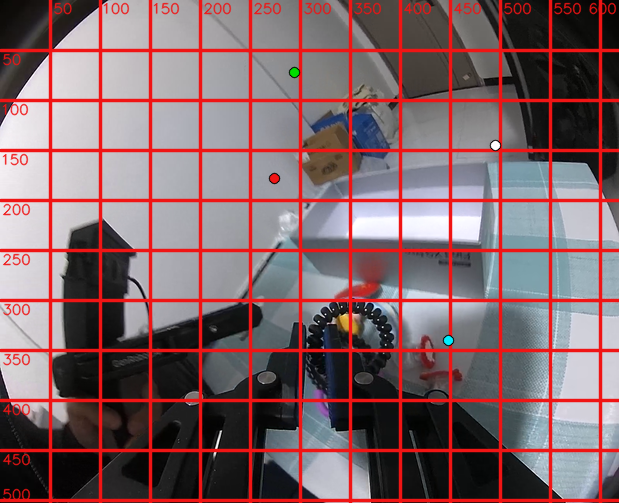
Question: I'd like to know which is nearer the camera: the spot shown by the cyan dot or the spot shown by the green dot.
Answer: The spot shown by the cyan dot sits closer.

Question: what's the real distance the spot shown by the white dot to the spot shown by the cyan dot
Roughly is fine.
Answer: Estimated: 48 inches.

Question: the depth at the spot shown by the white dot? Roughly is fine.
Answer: Somewhere near 32 inches.

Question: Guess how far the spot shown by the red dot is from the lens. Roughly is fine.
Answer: 44 inches, roughly.

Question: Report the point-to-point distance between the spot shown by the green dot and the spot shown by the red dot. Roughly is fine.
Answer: Roughly 30 inches in a straight line.

